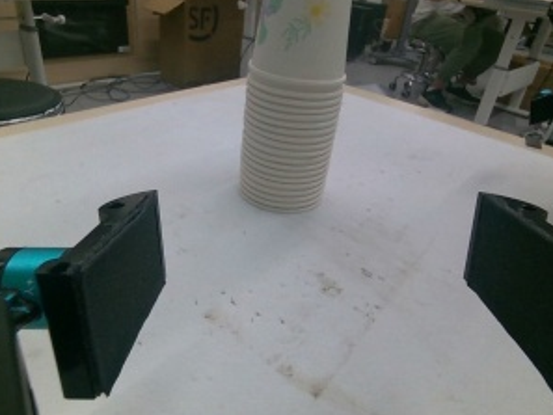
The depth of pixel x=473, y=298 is 10.3 inches.
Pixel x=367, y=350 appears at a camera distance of 8.5 inches.
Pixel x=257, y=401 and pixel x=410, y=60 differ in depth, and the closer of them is pixel x=257, y=401.
